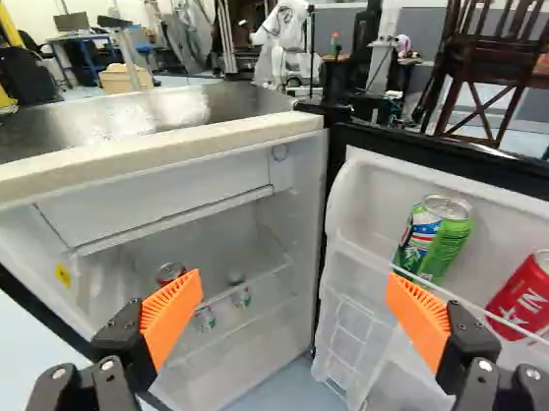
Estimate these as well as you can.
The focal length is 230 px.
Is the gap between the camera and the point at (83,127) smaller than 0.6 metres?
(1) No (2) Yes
(2) Yes

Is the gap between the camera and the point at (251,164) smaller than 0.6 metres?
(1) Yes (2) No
(1) Yes

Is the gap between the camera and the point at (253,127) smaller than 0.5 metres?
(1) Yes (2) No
(1) Yes

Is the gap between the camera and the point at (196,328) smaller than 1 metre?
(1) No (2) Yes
(2) Yes

